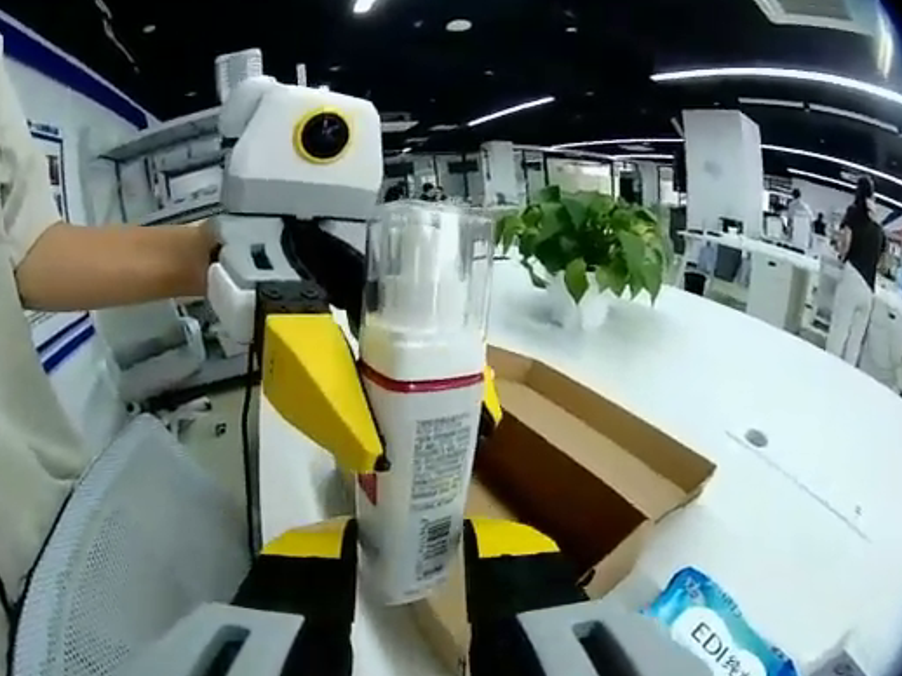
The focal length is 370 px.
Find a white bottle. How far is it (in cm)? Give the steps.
Location: (415, 453)
Endpoints: (370, 401), (480, 408)
Size in pixels = √((480 − 370)² + (408 − 401)²) = 110 px
Actual size ≈ 2.6 cm
Depth = focal length × actual size ÷ size in pixels = 370 × 2.6 ÷ 110 = 8.7 cm
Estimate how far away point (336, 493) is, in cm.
37.4
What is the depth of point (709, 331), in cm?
61.8
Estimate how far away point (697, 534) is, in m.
0.240
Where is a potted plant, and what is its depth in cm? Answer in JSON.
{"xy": [580, 244], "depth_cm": 58.9}
